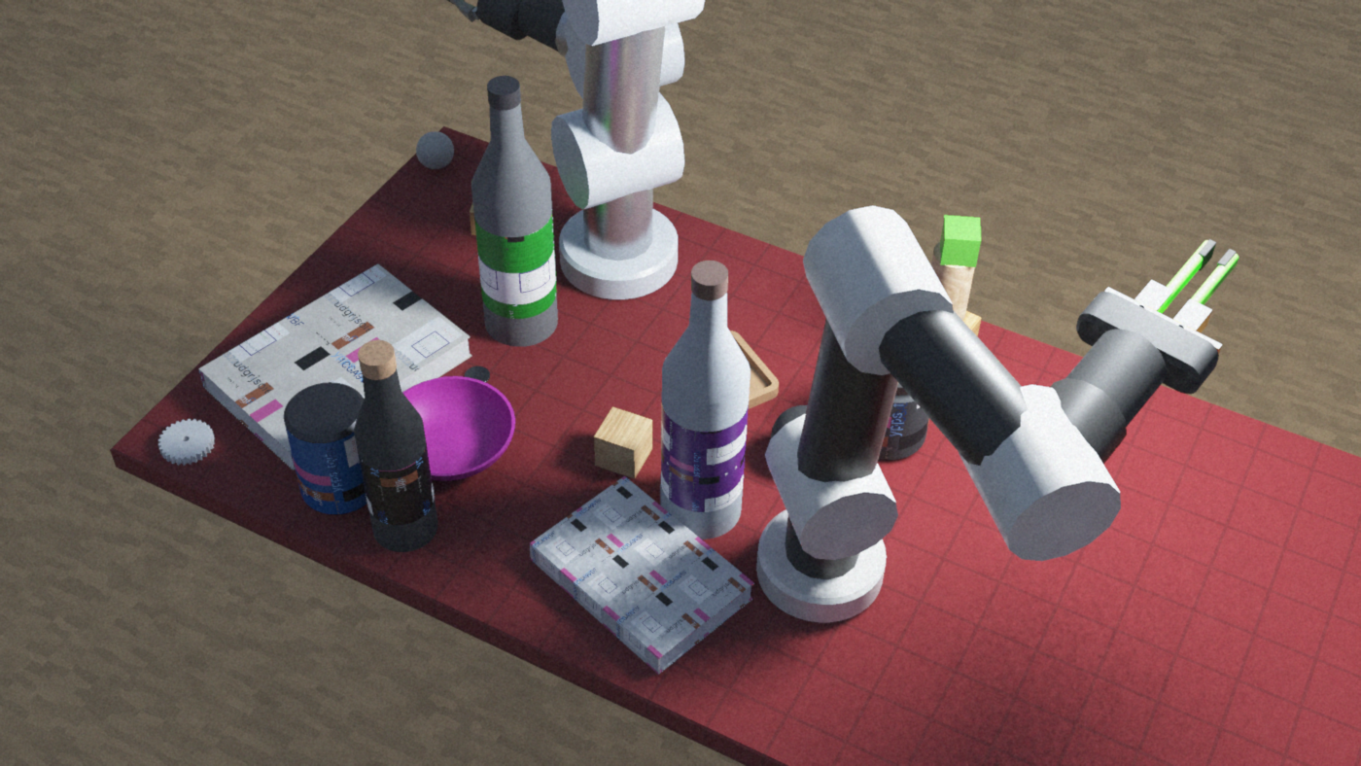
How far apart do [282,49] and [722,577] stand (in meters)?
2.401

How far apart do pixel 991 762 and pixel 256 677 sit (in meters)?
1.390

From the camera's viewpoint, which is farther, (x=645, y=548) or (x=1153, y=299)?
(x=645, y=548)

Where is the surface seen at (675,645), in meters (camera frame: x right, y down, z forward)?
(-0.005, 0.226, 1.419)

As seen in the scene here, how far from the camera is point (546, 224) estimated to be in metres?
1.604

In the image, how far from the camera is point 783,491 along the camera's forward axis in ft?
4.600

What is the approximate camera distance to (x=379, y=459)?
1.419m

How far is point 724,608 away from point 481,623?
8.50 inches

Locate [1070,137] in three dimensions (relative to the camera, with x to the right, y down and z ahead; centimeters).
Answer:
(79.3, -49.9, 335.0)

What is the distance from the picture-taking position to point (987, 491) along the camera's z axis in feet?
3.905

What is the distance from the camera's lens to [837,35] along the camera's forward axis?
3.583 m

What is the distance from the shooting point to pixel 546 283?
1654 mm

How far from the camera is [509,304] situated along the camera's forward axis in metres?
1.654

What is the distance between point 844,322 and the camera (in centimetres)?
121.2

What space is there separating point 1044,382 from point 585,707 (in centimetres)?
101.2

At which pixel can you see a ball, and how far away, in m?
(435, 150), 1.860 m

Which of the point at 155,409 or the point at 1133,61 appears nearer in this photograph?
the point at 155,409

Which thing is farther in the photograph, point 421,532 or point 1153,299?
point 421,532
